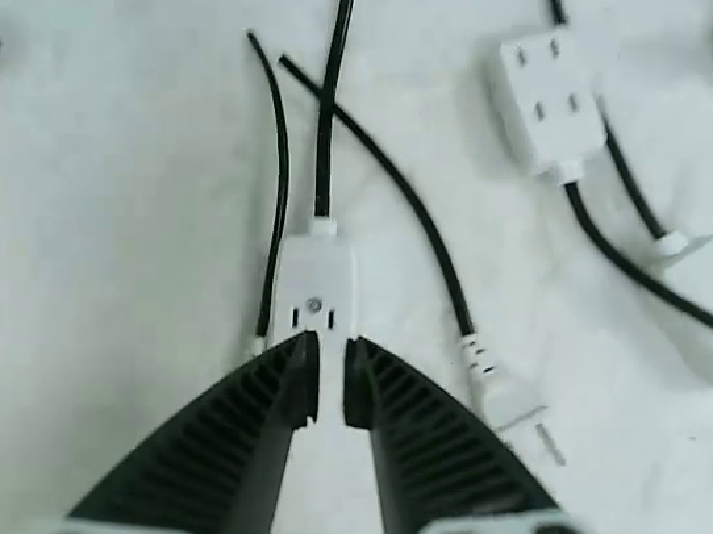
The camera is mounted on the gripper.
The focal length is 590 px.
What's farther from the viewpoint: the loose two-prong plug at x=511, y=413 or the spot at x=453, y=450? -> The farther one is the loose two-prong plug at x=511, y=413.
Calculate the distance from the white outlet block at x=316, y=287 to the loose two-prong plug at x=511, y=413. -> About 7.7 cm, straight-line.
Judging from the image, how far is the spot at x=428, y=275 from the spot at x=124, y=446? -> ~12.1 cm
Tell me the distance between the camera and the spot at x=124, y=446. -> Estimated at 20.3 cm.
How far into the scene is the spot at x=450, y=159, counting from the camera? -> Around 22.1 cm.
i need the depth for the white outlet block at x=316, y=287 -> 20.3 cm from the camera.
